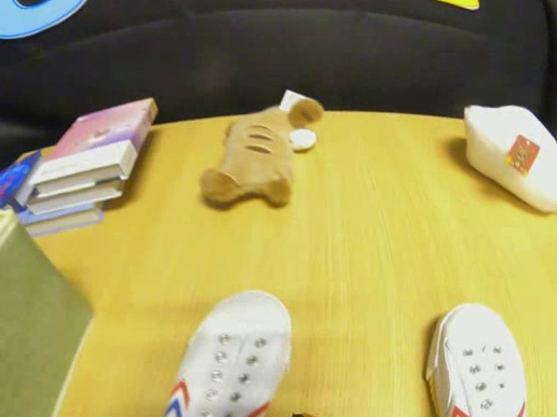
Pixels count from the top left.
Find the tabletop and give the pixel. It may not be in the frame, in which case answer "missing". x=368, y=236
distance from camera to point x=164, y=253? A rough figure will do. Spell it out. Forty-two centimetres
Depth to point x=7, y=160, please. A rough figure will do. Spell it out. Eighty-one centimetres
